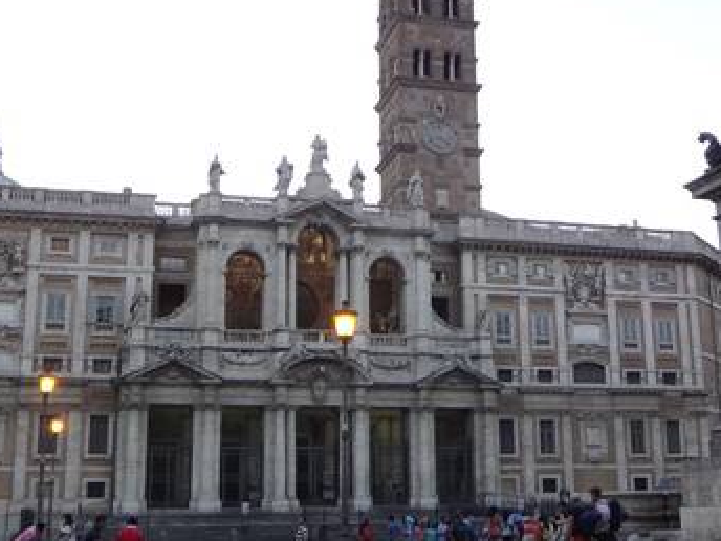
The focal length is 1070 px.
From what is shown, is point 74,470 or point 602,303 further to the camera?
point 602,303

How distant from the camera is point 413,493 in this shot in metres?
56.6

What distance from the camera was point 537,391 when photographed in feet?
201

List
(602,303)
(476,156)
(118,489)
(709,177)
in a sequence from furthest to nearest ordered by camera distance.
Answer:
(476,156)
(602,303)
(118,489)
(709,177)

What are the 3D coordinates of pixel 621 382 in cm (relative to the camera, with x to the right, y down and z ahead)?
(1536, 658, 6320)

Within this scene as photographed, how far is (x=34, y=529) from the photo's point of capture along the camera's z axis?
85.8 ft

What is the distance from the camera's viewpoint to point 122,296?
57287mm

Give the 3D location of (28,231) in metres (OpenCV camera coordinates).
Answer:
(-17.39, -2.05, 56.69)

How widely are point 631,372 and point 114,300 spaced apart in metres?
30.1

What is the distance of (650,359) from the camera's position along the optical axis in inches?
2528

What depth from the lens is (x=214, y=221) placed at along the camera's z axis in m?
57.7

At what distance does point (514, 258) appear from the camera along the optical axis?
6371cm

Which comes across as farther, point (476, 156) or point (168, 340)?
point (476, 156)

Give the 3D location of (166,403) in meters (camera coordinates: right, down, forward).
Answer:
(-9.66, 6.62, 54.34)

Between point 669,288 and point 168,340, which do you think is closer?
point 168,340

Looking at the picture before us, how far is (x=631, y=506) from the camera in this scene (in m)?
33.2

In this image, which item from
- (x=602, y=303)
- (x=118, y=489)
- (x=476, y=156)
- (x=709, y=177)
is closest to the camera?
(x=709, y=177)

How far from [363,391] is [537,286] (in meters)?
13.5

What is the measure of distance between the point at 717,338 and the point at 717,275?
4216 millimetres

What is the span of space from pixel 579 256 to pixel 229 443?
23.6m

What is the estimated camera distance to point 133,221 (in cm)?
5777

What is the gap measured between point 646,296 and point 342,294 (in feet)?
63.8

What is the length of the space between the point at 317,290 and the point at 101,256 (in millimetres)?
11958
